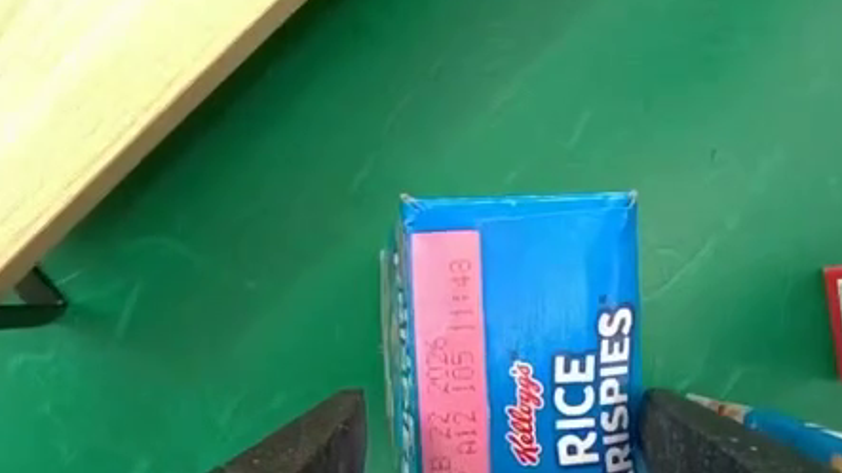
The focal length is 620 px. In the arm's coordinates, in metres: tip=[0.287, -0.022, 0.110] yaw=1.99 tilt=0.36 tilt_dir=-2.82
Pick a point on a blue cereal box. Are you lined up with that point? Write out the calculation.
Blue cereal box: at (521, 397)
Spot straight below the gripper: (507, 415)
Gap right in the picture ≈ 0.002 m
Gap up in the picture ≈ 0.004 m
Picture right, in the arm's axes = (cos(yaw), sin(yaw)) = (cos(1.99), sin(1.99)) = (-0.407, 0.913)
Picture up, in the arm's axes = (-sin(yaw), cos(yaw)) = (-0.913, -0.407)
Move = gap right * picture right + gap up * picture up = 0.002 * (-0.407, 0.913) + 0.004 * (-0.913, -0.407) = (-0.004, 0.000) m
Target = tip + move = (0.287, -0.022) + (-0.004, 0.000) = (0.283, -0.022) m
Length of the move = sqrt((-0.004)^2 + 0.000^2) = 0.004 m
Lined up (within 0.02 m)? 0.004 < 0.02, so yes
